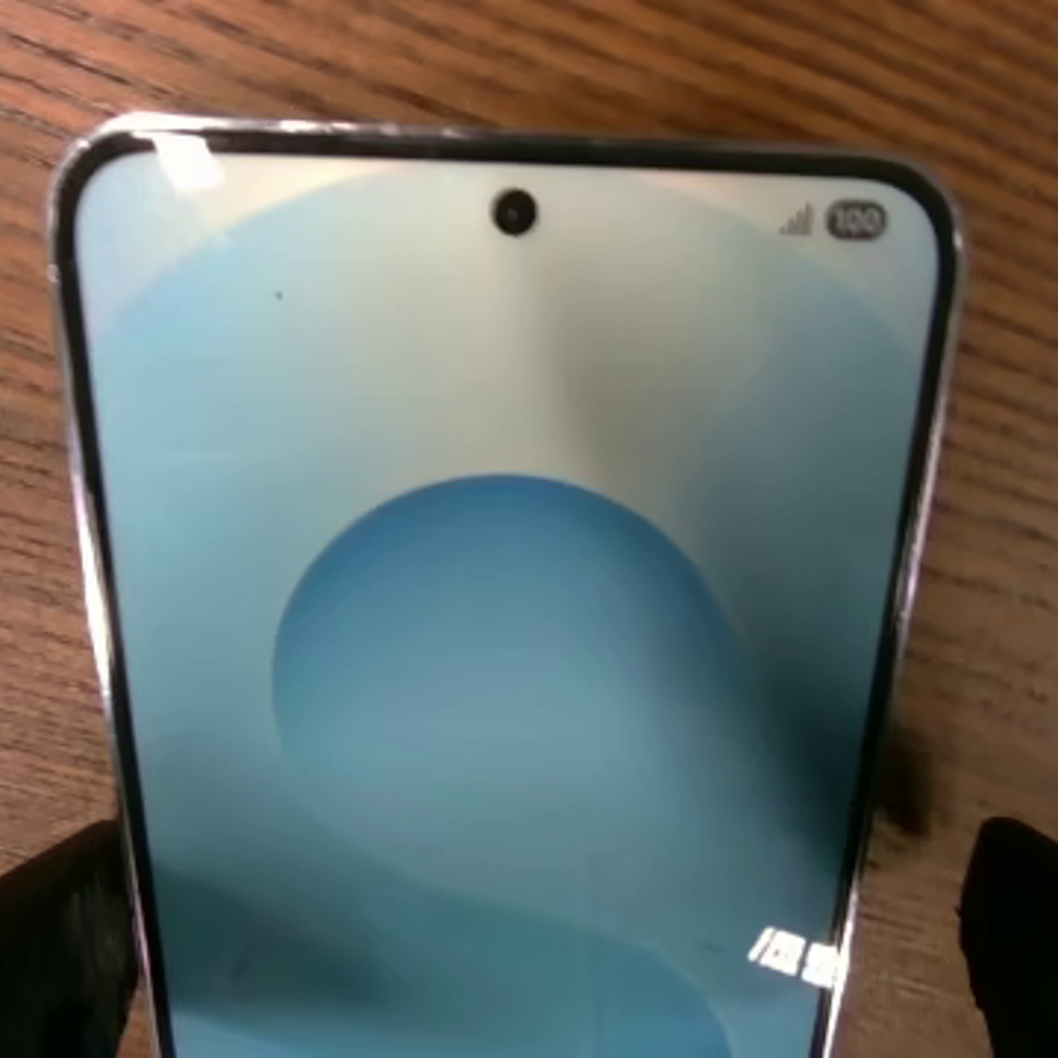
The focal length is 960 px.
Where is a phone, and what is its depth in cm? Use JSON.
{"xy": [509, 380], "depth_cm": 7.4}
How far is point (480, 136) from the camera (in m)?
0.076
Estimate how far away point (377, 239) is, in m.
0.071
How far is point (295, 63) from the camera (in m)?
0.076
